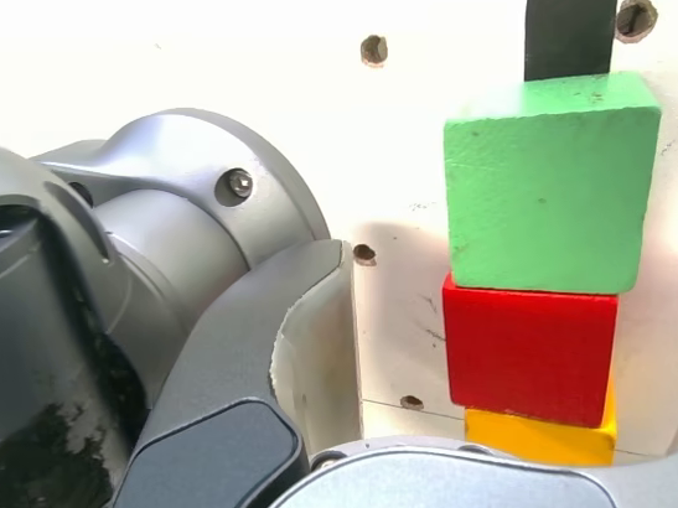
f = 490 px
Say the small solid green cube seen at (550, 156) is blown leftward. Does it drift toward the edge or the middle of the image?
The middle.
Which way, left or right, should you tell someone standing behind the camera and facing the same way to turn so the red cube seen at (528, 352) is straight ahead?
Right.
Suppose the image is mirrored across its vertical midline. Is the red cube seen at (528, 352) then left or right of centre?
Left.
Which way does the small solid green cube seen at (550, 156) travel if it's shoved outward, away from the photo's middle, right or left?
Right.
To look directly at the yellow cube seen at (537, 441), should a person facing the camera head-on turn right or left?
Left.
